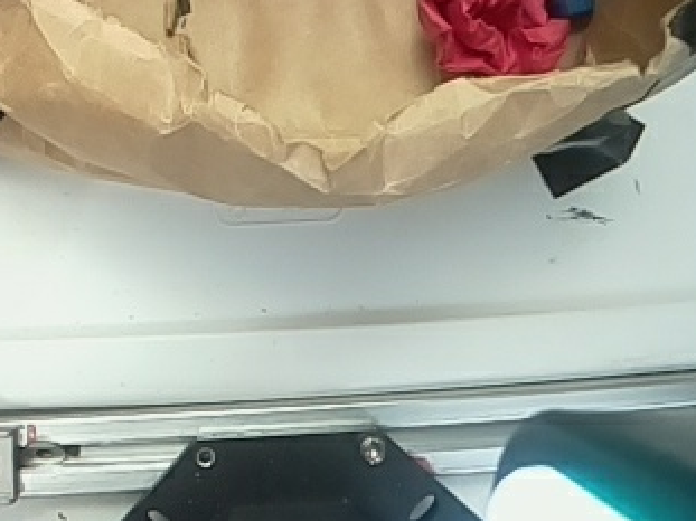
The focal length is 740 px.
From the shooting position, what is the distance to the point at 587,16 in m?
0.27

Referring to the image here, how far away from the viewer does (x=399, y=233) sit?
0.29 metres

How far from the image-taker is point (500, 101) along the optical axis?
6.31 inches

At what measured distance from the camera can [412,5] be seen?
0.29 meters

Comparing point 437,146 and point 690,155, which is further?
point 690,155

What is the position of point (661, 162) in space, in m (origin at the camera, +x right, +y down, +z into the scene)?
(0.121, -0.038, 0.306)

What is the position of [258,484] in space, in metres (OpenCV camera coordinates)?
(-0.030, 0.079, 0.262)

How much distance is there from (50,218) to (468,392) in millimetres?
170

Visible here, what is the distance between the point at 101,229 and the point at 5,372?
0.07m

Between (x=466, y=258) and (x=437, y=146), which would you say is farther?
(x=466, y=258)

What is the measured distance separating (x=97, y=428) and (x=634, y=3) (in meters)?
0.23

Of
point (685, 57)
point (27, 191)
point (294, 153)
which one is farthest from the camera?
point (27, 191)

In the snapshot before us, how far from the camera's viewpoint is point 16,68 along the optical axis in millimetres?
156

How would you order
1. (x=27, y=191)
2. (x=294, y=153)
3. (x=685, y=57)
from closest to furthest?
1. (x=294, y=153)
2. (x=685, y=57)
3. (x=27, y=191)

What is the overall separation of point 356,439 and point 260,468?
3.6cm

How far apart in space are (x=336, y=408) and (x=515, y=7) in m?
0.15

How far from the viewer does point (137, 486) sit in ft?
0.88

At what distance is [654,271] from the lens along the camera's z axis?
304 millimetres

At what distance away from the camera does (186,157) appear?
0.16 m

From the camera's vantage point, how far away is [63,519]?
0.27 metres

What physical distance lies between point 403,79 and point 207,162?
0.15 meters

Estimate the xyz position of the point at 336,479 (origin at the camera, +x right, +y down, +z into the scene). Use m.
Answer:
(-0.003, 0.076, 0.263)

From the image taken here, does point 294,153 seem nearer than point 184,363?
Yes
